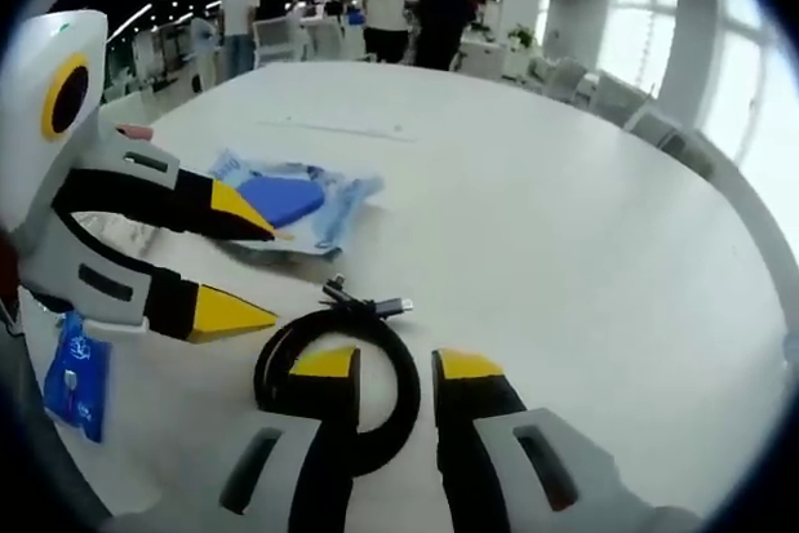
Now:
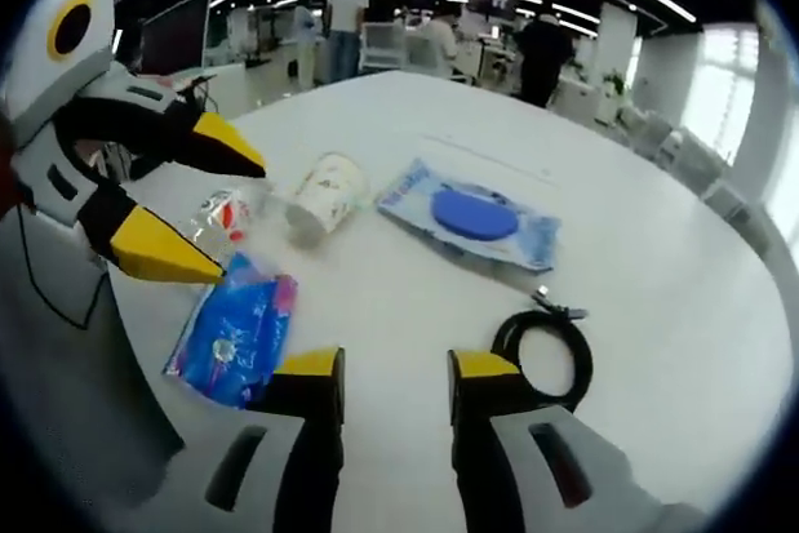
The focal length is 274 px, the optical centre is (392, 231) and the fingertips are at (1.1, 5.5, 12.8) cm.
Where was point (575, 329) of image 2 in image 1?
[388, 330]
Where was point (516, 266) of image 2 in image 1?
[301, 254]
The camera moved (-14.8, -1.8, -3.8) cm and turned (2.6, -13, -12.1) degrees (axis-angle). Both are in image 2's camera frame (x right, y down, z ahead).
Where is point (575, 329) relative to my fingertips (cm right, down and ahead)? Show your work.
Match in image 1: (388, 330)
Lens distortion: too large to triangulate
Estimated depth ≈ 19.8 cm
Right of the camera ≈ 16.7 cm
Down from the camera ≈ 9.0 cm
Offset = (right, down, depth) - fingertips = (16.7, 9.0, 19.8) - (1.1, 5.5, 12.8) = (15.6, 3.5, 7.0) cm
Between the fingers? no
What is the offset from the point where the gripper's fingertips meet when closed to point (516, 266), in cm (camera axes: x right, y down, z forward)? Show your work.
Match in image 1: (301, 254)
Lens distortion: too large to triangulate
Estimated depth ≈ 24.4 cm
Right of the camera ≈ 12.0 cm
Down from the camera ≈ 3.4 cm
Offset = (right, down, depth) - fingertips = (12.0, 3.4, 24.4) - (1.1, 5.5, 12.8) = (10.9, -2.1, 11.6) cm
Between the fingers? no
